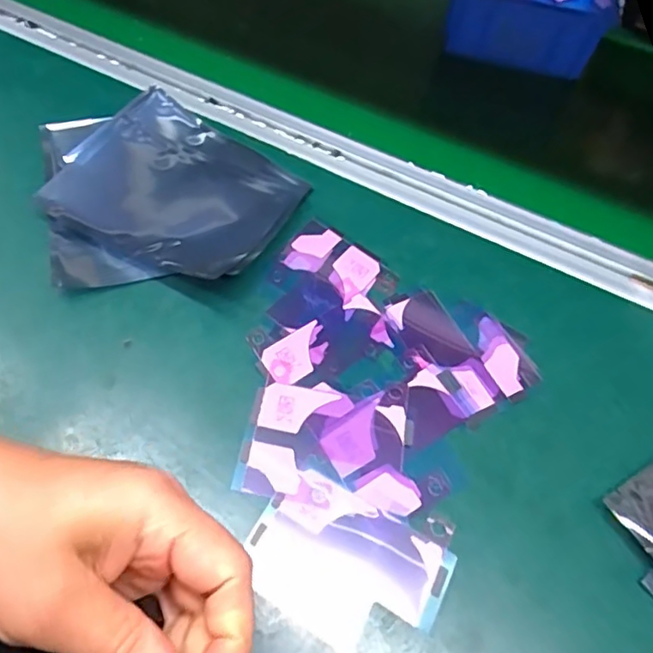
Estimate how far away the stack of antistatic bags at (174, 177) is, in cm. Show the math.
Edges: (38, 190), (311, 188)
Physical span ≈ 18.4 cm
Span in the image = √((311 - 38)² + (190 - 188)²) = 273 px
Focal length ≈ 570 px
Depth = focal length · physical span / span in the image = 570 · 18.4 / 273 = 38.4 cm
